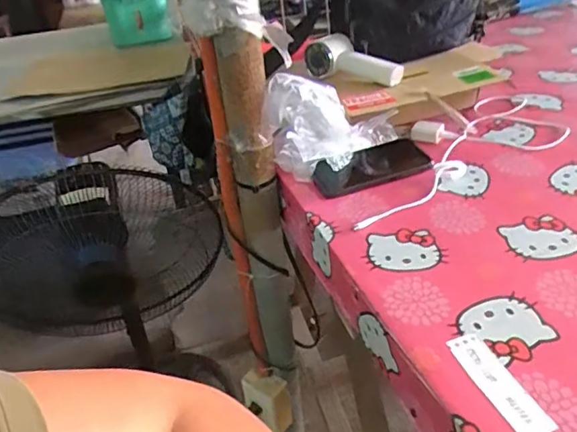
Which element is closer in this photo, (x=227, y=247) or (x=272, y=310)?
(x=272, y=310)

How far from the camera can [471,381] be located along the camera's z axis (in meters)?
0.444

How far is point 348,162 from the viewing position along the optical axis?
736 millimetres

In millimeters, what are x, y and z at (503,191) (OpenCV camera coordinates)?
(275, -31, 666)

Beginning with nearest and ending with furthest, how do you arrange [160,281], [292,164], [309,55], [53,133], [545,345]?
[545,345] < [292,164] < [309,55] < [160,281] < [53,133]

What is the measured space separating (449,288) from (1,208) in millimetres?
1532

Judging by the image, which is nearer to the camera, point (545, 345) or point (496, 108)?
point (545, 345)

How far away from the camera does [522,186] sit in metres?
0.675

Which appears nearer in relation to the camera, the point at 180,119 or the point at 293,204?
the point at 293,204

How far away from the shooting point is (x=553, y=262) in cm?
54.9

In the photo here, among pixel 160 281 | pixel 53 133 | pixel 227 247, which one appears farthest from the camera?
pixel 53 133

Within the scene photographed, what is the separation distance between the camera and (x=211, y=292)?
140.7cm

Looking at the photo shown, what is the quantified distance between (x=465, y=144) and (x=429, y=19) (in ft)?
0.744

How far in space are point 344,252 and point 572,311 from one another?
0.235m

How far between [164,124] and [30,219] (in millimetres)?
631

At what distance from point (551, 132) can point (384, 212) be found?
0.320 metres

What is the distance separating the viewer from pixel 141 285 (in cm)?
102.4

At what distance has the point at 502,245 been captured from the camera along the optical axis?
1.904ft

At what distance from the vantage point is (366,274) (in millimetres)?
562

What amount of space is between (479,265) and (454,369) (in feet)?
0.479

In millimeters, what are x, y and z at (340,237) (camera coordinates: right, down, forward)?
(62, 25, 622)

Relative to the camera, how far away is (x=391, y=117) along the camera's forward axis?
74.7 centimetres

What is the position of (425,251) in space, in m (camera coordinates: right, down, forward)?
(0.154, 0.040, 0.585)
